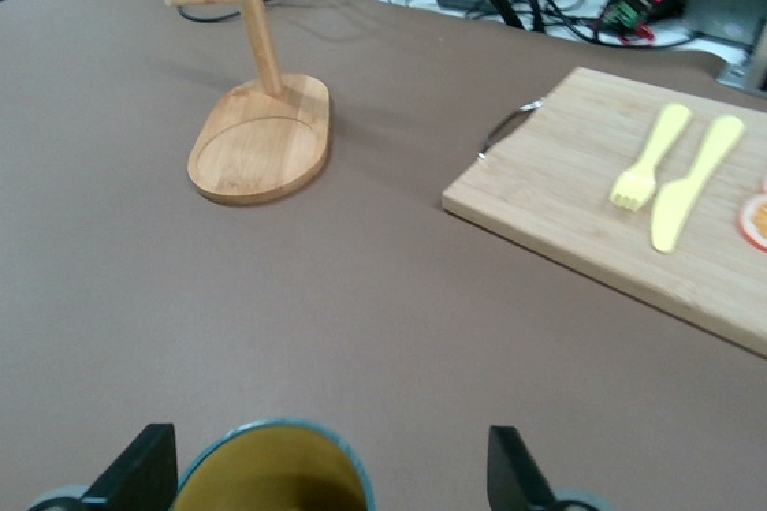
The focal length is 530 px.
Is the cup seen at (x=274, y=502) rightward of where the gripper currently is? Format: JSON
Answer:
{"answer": false}
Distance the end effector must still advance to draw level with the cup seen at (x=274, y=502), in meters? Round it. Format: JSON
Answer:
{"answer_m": 0.10}
